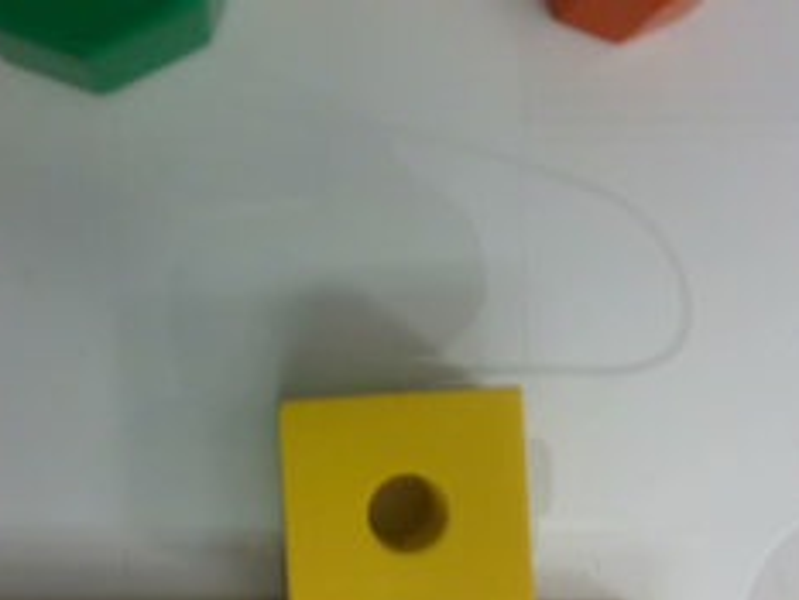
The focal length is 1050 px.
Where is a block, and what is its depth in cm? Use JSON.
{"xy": [402, 485], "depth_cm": 23.4}
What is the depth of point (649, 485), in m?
0.247
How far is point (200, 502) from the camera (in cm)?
24.2
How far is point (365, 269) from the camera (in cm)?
24.2
